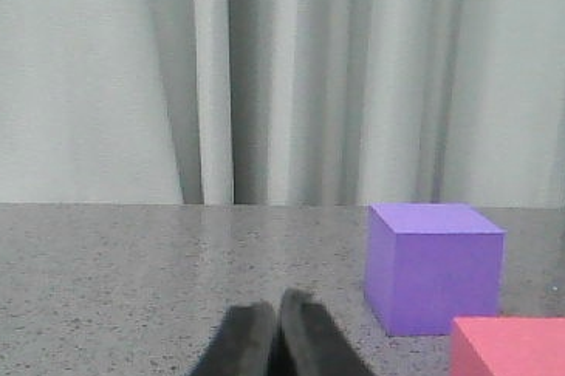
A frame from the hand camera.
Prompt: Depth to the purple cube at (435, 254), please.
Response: 40.9 centimetres.

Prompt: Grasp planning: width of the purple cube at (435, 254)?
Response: Roughly 8.0 centimetres.

